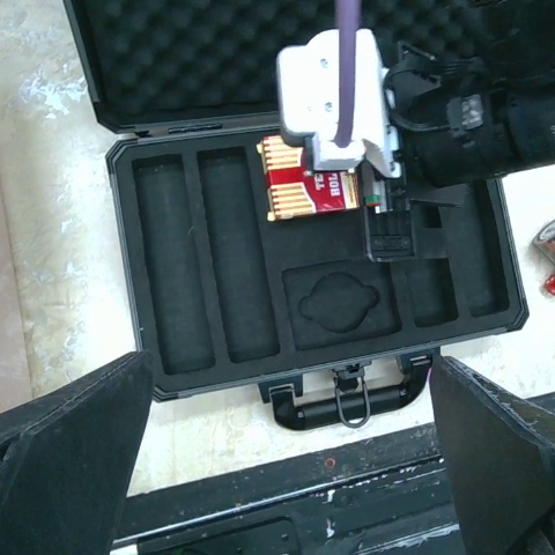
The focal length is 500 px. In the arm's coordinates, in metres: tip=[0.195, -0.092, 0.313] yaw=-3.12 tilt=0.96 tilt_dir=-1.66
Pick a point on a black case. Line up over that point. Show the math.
Black case: at (267, 305)
Where the gripper would land: (251, 346)
Error right in the image ≈ 0.013 m
Error up in the image ≈ 0.034 m
Image right, in the arm's axes = (cos(yaw), sin(yaw)) = (cos(-3.12), sin(-3.12)) = (-1.000, -0.022)
Image up, in the arm's axes = (-sin(yaw), cos(yaw)) = (0.022, -1.000)
Move = error right × image right + error up × image up = 0.013 × (-1.000, -0.022) + 0.034 × (0.022, -1.000) = (-0.012, -0.034) m
Goal = tip + move = (0.195, -0.092) + (-0.012, -0.034) = (0.183, -0.126) m
Length of the move = √((-0.012)² + (-0.034)²) = 0.036 m
Already lined up (within 0.02 m)? 0.036 ≥ 0.02, so no
